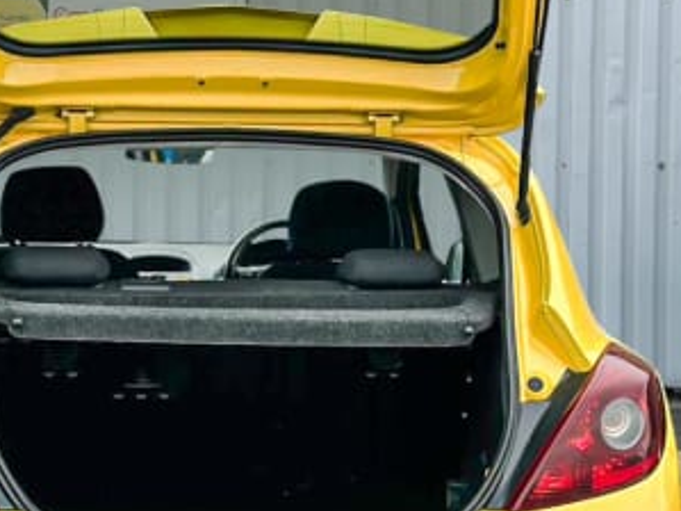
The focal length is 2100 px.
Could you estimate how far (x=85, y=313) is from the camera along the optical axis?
13.9 ft

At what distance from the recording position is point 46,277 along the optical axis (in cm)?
452

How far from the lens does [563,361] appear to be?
13.5ft

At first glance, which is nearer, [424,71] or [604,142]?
[424,71]

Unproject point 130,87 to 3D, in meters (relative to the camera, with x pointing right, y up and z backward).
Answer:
(-0.44, 0.35, -4.35)

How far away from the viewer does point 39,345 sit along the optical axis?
4.92 m

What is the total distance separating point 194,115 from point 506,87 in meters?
0.66

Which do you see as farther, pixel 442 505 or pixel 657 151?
pixel 657 151

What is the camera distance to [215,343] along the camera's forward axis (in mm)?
4247

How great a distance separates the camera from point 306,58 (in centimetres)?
443

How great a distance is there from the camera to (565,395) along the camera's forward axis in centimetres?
404

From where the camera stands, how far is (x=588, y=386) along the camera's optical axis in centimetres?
406

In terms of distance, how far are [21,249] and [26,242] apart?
0.47 metres

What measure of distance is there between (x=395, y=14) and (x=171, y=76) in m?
0.53

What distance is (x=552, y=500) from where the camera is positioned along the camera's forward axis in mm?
3923

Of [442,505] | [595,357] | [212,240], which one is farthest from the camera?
[212,240]

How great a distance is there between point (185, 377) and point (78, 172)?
57cm

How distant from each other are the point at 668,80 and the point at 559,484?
7673 mm

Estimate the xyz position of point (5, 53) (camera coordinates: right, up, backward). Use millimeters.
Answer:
(-696, 420, -4335)

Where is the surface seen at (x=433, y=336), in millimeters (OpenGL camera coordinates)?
(190, -165, -4294)

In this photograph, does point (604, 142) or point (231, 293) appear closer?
point (231, 293)

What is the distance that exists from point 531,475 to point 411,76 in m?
0.97

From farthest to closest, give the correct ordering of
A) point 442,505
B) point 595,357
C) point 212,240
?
point 212,240 > point 442,505 > point 595,357
